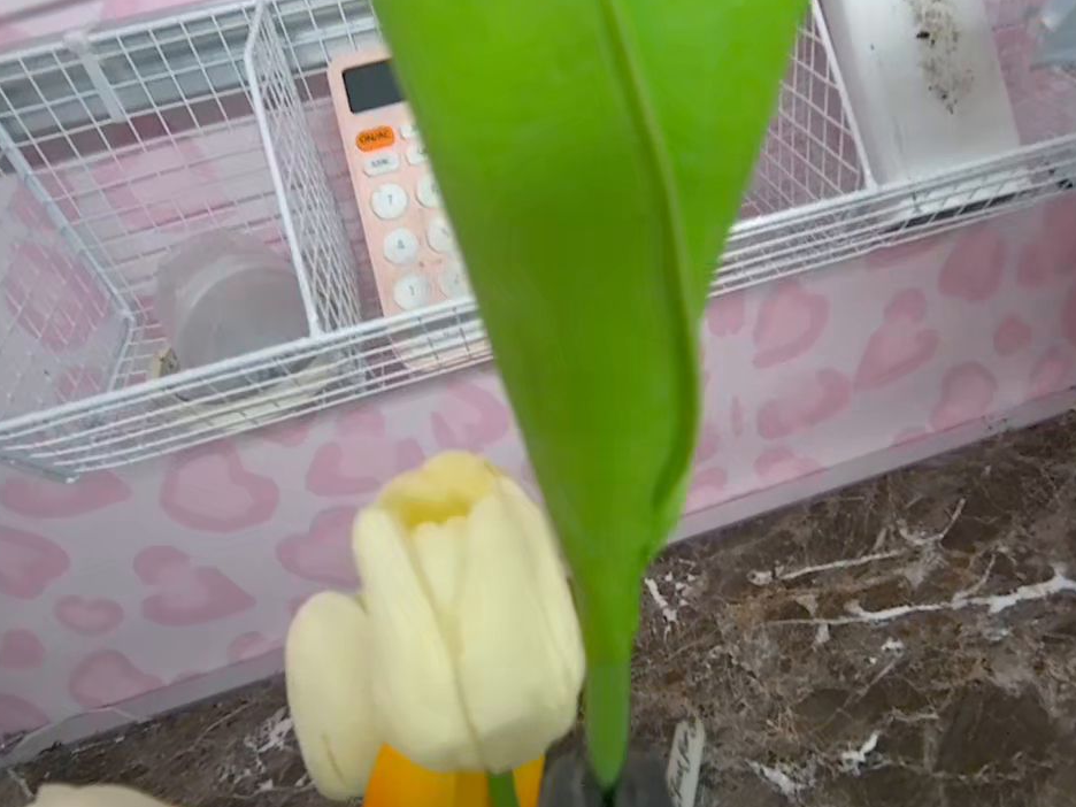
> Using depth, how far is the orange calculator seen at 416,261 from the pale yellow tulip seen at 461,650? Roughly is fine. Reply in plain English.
My estimate is 9 inches.
